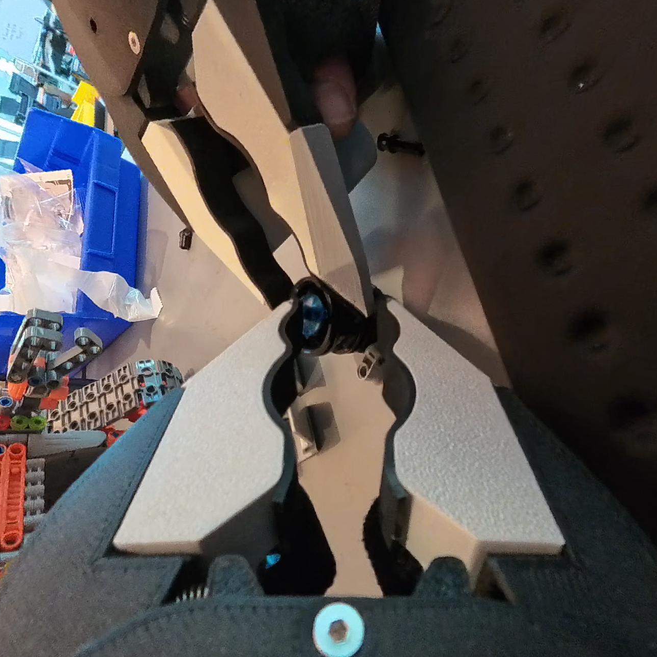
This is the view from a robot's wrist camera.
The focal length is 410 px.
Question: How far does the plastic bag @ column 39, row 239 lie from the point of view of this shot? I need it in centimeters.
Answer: 35.1cm

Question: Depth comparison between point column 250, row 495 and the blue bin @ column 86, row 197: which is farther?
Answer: The blue bin @ column 86, row 197

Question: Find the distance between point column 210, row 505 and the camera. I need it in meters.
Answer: 0.067m

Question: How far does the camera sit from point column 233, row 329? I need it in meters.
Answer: 0.266m

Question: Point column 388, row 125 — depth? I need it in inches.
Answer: 7.5in

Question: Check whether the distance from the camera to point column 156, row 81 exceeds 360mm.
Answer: No

